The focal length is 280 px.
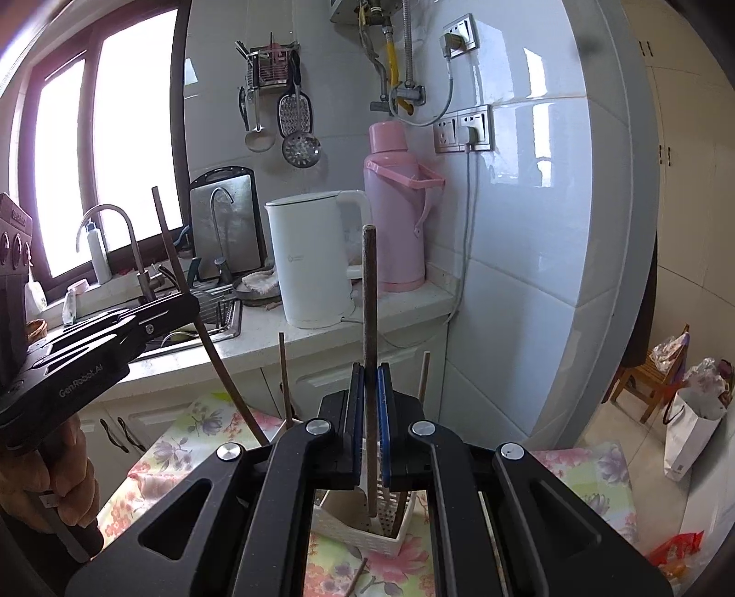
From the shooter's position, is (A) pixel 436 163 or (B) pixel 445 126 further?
(A) pixel 436 163

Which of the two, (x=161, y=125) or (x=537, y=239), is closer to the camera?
(x=537, y=239)

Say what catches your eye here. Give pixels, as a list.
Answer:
- floral cloth (593,478)
- white holder (349,524)

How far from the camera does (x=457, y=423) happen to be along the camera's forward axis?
2.426 ft

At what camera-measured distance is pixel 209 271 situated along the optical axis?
2.814ft

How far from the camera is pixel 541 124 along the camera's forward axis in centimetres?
29.6

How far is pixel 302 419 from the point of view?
623 millimetres

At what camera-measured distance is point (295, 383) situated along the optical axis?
58.8 centimetres

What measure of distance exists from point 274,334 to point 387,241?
0.315m

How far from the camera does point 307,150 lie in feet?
2.202

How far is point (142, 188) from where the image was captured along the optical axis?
2.646ft

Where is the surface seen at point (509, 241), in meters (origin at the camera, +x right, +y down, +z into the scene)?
(0.243, -0.108, 0.443)

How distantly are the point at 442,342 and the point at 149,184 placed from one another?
122.9 cm

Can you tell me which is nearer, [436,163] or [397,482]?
[397,482]

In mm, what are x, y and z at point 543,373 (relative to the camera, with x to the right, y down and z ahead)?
(307, 124, 423)

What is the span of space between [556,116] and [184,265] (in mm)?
1131

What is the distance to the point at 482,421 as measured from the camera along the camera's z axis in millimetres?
628

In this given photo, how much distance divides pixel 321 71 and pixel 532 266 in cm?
77.2
